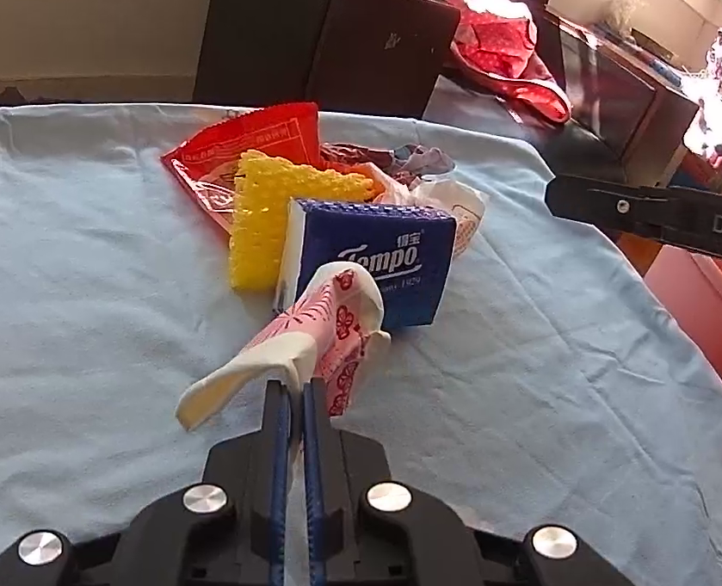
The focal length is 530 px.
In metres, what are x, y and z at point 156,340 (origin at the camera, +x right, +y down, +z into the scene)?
(-0.082, 0.020, 0.204)

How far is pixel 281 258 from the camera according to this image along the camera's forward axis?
0.221m

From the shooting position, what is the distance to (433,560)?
0.068m

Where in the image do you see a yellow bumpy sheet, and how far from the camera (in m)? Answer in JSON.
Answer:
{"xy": [270, 216], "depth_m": 0.223}

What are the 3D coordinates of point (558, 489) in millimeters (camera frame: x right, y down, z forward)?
(90, 88, 216)

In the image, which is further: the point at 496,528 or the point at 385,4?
the point at 385,4

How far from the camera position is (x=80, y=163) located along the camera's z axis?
0.855ft

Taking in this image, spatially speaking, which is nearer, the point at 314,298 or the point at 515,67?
the point at 314,298

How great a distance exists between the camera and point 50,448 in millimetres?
154

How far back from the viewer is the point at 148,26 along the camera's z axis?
1.104m

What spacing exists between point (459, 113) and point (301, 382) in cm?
78.6

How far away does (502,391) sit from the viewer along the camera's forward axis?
249 millimetres

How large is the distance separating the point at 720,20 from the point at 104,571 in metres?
2.802

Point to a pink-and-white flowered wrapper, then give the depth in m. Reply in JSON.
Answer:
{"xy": [312, 346], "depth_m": 0.141}

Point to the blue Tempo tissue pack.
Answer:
(371, 265)

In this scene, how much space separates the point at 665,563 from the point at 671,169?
2.175m

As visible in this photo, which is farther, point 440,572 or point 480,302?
point 480,302

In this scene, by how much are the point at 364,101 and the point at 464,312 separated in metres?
0.467

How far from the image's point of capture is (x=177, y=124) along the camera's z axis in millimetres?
299

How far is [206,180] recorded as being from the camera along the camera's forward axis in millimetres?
280
